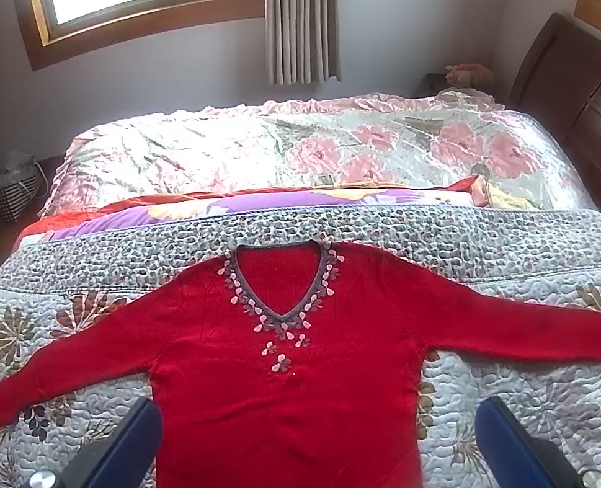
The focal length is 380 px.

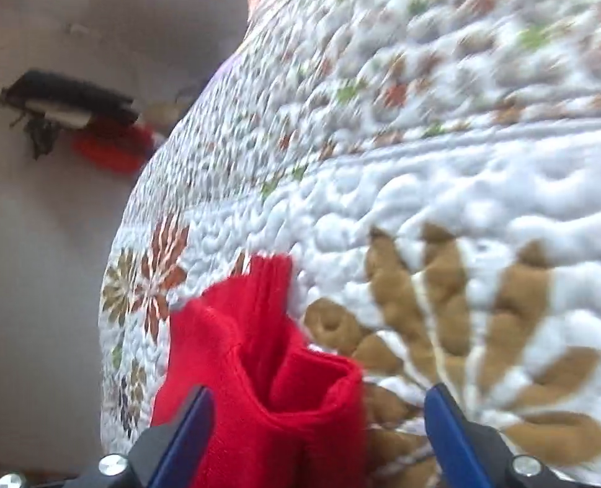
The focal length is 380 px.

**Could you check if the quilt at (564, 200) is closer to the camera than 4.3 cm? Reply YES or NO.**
NO

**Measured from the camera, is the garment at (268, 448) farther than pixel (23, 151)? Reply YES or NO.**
NO

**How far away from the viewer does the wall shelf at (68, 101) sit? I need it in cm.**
165.4

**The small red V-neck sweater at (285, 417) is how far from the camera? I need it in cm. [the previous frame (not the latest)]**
51.7

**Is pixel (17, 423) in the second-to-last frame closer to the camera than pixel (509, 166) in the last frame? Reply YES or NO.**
NO

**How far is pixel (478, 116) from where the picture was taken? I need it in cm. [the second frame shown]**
12.1

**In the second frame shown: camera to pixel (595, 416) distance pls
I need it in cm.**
6.7

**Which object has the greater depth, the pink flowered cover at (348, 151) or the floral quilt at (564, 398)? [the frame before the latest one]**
pink flowered cover

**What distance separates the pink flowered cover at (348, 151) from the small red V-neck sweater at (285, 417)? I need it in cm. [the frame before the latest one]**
101.9

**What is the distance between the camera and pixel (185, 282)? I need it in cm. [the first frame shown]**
68.5

